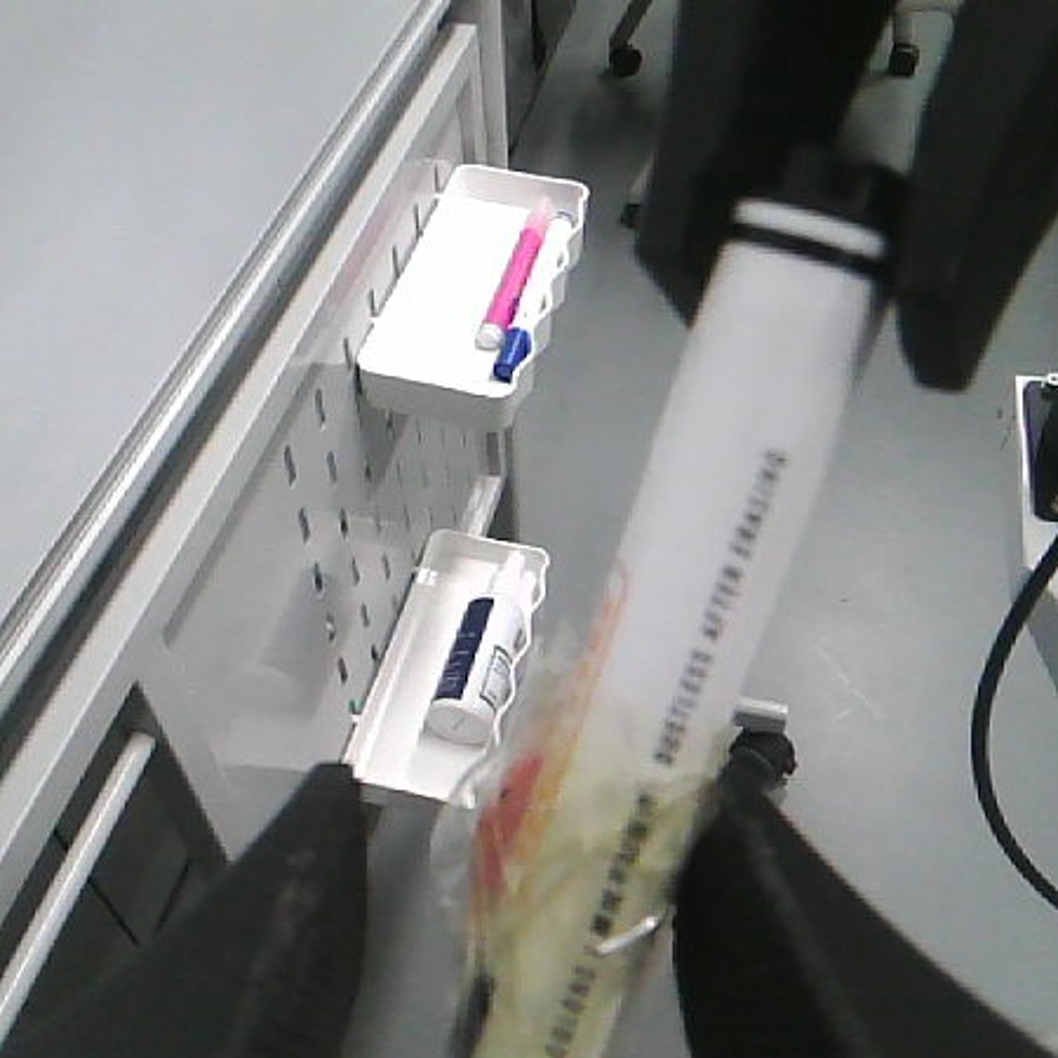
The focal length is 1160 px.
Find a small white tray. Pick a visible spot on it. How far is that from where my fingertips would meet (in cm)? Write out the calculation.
Where the fingertips would meet: pixel (524, 847), depth ≈ 11.6 cm
Small white tray: pixel (424, 365), depth ≈ 60.6 cm
Ahead = object depth - fingertip depth = 60.6 - 11.6 = 49.0 cm
Right of the fingertips ≈ -5.4 cm
Down from the fingertips ≈ -11.3 cm
Total distance = √(ahead² + right² + down²) = √(49.0² + (-5.4)² + (-11.3)²) = 50.6 cm
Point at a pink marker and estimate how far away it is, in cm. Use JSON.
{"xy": [518, 269], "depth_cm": 67.0}
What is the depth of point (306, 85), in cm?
47.3
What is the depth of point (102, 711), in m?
0.382
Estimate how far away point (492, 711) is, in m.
0.693
